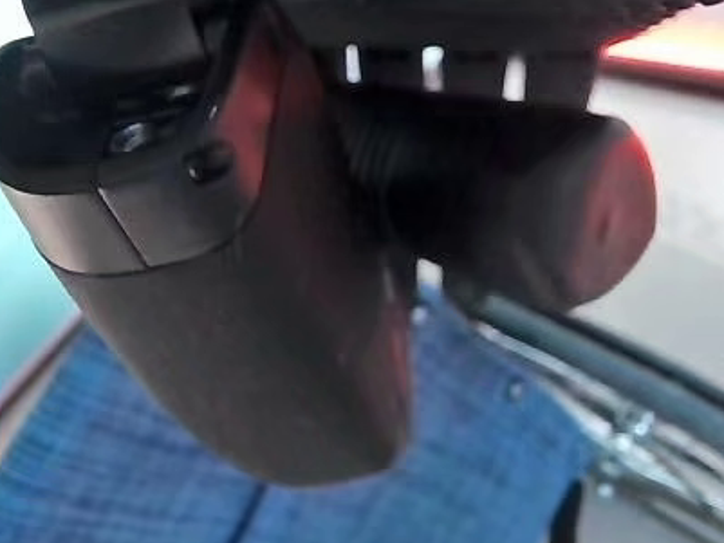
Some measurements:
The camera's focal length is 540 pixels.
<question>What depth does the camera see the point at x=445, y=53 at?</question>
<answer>9.0 cm</answer>
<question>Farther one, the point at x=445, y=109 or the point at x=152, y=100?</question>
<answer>The point at x=445, y=109</answer>
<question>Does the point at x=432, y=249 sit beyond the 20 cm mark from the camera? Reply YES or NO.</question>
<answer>NO</answer>
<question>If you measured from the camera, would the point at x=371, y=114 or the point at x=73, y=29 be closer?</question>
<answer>The point at x=73, y=29</answer>
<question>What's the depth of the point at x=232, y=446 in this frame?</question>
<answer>9.4 cm</answer>
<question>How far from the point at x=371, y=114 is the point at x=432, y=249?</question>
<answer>2.7 cm</answer>
